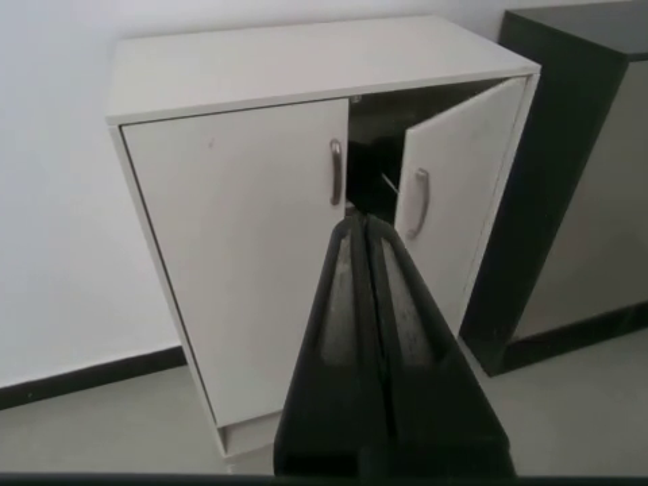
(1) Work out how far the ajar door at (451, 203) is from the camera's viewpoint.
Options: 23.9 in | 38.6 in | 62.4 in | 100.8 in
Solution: 23.9 in
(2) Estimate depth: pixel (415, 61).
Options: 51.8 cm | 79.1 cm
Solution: 51.8 cm
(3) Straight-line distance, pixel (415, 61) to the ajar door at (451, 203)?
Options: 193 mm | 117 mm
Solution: 193 mm
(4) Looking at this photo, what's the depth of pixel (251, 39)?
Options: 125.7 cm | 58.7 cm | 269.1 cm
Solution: 58.7 cm
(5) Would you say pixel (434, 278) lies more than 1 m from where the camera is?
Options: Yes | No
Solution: No
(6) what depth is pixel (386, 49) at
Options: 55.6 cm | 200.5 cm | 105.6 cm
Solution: 55.6 cm
